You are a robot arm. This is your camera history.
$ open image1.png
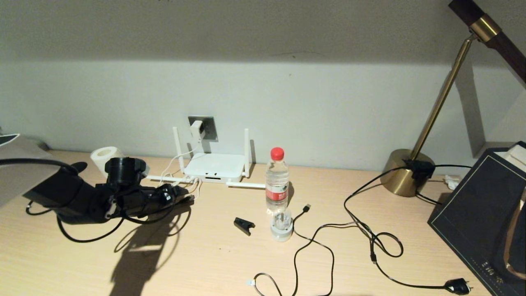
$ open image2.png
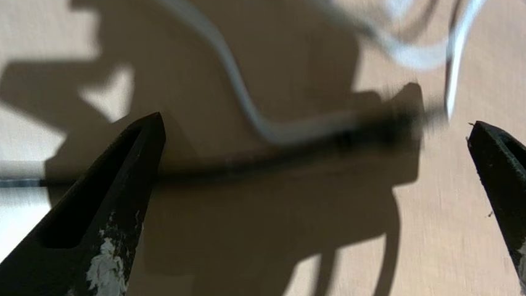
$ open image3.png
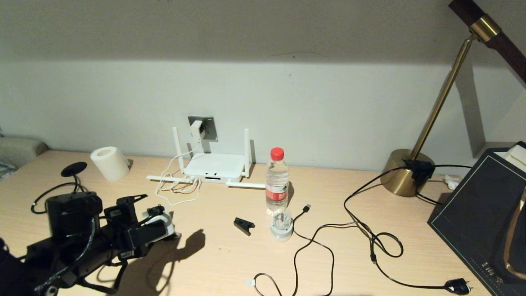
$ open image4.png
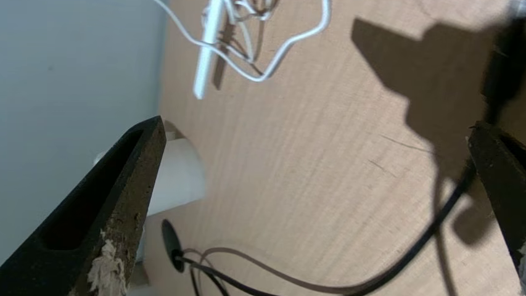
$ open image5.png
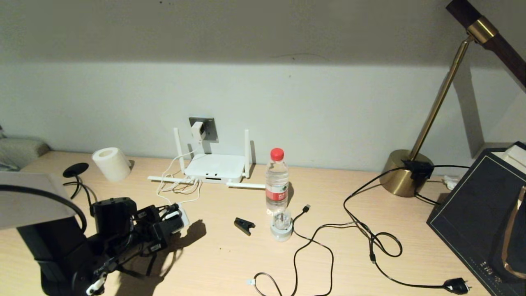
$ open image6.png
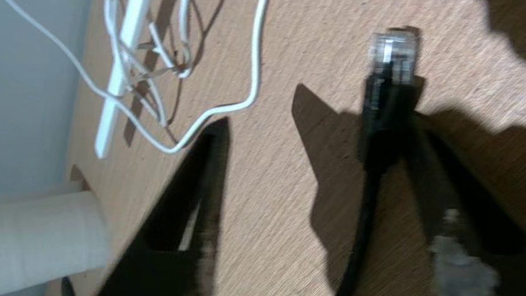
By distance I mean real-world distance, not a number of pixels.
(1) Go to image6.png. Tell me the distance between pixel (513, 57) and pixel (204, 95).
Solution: Around 166 mm.
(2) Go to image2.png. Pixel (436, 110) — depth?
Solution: Estimated at 168 mm.
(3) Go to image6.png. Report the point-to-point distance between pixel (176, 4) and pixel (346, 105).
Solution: It's about 143 mm.
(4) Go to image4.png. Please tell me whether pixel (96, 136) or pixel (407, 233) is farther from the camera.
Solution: The farther one is pixel (96, 136).
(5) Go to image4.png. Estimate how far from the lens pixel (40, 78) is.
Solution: Estimated at 463 mm.
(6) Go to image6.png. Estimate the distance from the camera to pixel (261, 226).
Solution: Depth: 204 mm.
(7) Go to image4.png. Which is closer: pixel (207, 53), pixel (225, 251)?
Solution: Closer: pixel (207, 53)
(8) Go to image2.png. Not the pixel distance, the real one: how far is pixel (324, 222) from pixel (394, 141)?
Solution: Close to 45 mm.
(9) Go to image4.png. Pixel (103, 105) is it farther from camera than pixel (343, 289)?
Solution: Yes.
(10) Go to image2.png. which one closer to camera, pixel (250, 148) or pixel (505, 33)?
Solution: Pixel (250, 148), it seems.
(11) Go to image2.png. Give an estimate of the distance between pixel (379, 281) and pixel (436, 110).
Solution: Best guess: 76 mm.
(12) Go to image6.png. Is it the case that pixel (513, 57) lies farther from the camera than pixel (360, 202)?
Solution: No.
